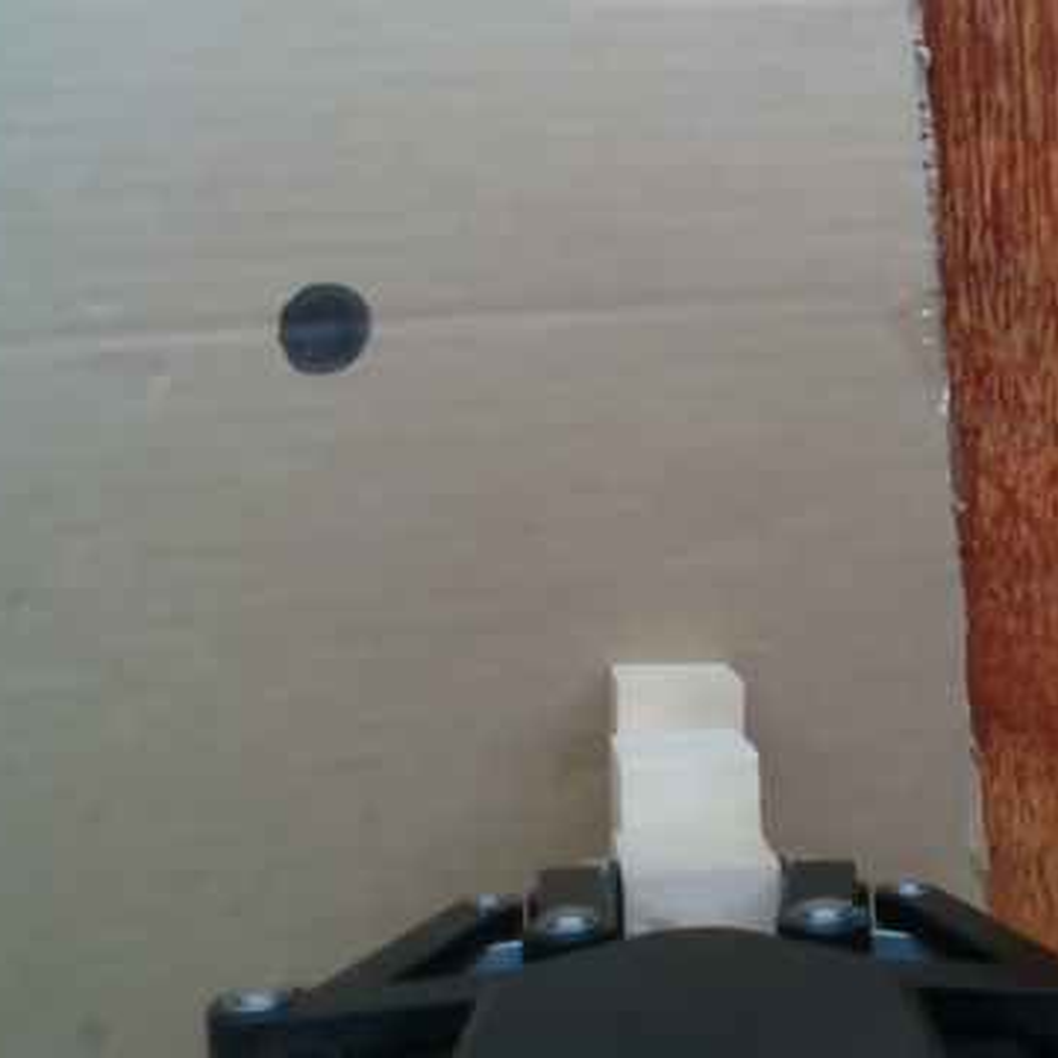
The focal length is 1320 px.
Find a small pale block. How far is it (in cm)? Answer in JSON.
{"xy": [668, 695], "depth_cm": 31.6}
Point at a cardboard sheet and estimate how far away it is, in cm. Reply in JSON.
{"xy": [213, 603], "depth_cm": 32.0}
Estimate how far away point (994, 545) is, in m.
0.357
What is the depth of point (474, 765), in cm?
33.0
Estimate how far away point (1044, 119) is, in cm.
35.4
